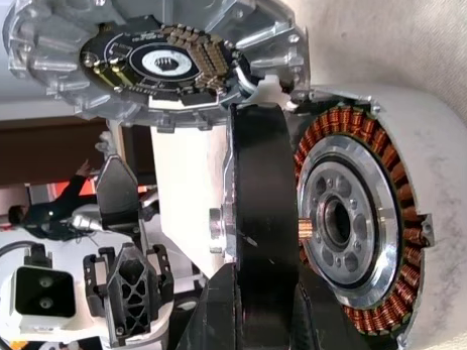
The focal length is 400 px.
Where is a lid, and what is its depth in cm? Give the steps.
Pixel: (156, 49)
Edge pixels: (8, 52), (308, 52)
Size in the image = 308 - 8 = 300 px
Real size ≈ 8.4 cm
Distance = focal length × real size / size in the image = 400 × 8.4 / 300 = 11.2 cm
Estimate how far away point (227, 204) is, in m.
0.102
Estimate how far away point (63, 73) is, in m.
0.125
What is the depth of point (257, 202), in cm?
8.9
